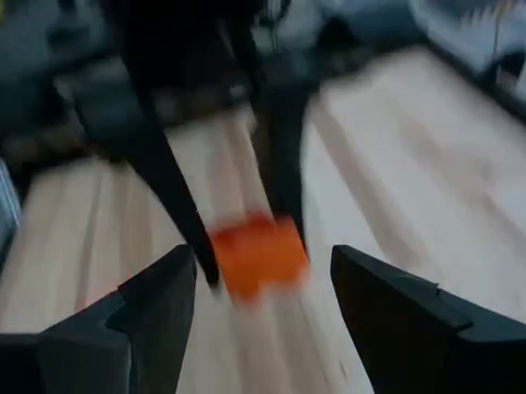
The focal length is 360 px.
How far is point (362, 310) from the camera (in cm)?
9.1
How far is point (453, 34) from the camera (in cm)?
51.6
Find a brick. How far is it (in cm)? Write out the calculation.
Position in the image: (256, 254)
Opposite edges: (222, 269), (300, 240)
Apparent size = sqrt((300 - 222)^2 + (269 - 240)^2) = 83 px
Actual size ≈ 3.2 cm
Distance from the camera = focal length * actual size / apparent size = 360 * 3.2 / 83 = 13.9 cm
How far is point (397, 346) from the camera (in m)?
0.075
